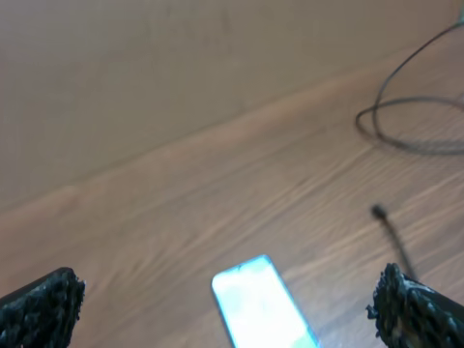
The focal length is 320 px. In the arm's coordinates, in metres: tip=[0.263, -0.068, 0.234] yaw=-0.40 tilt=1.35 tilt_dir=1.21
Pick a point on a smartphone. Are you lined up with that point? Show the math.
Smartphone: pixel (263, 317)
Where the gripper would land if it went straight down: below the picture
Offset right in the picture ≈ -0.004 m
Offset up in the picture ≈ 0.110 m
Picture right, in the arm's axes = (cos(yaw), sin(yaw)) = (cos(-0.40), sin(-0.40)) = (0.921, -0.389)
Picture up, in the arm's axes = (-sin(yaw), cos(yaw)) = (0.389, 0.921)
Move = offset right × picture right + offset up × picture up = -0.004 × (0.921, -0.389) + 0.110 × (0.389, 0.921) = (0.039, 0.103) m
Target = tip + move = (0.263, -0.068) + (0.039, 0.103) = (0.302, 0.035) m
Distance to move = √(0.039² + 0.103²) = 0.110 m
Lined up (within 0.02 m)? 0.110 ≥ 0.02, so no
